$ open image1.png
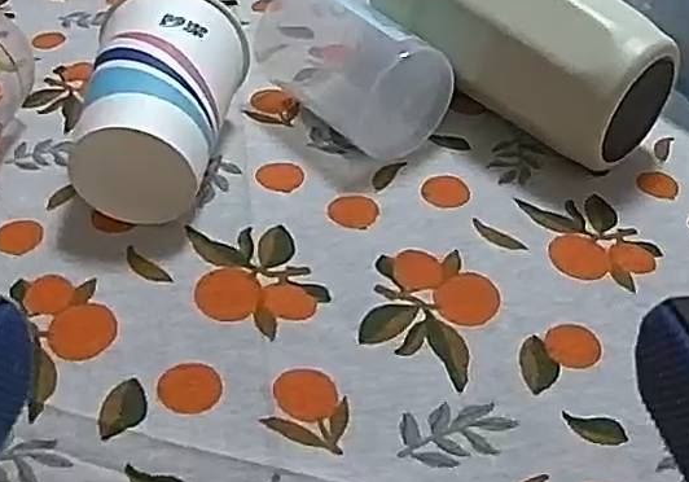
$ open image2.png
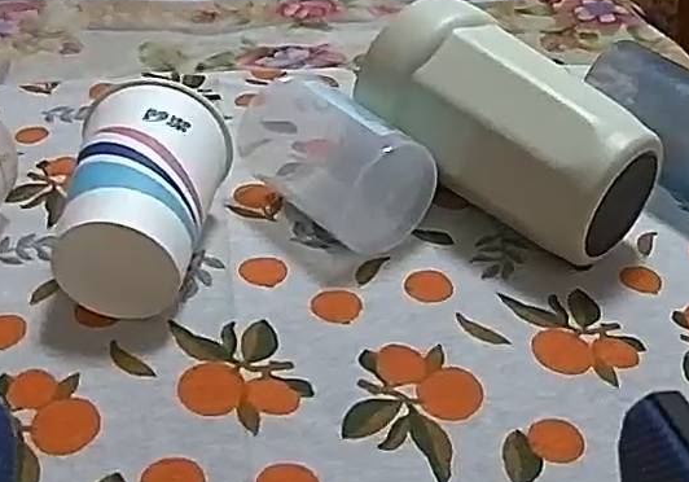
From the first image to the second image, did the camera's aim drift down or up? up
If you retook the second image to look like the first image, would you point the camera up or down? down
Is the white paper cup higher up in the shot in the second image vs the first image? no
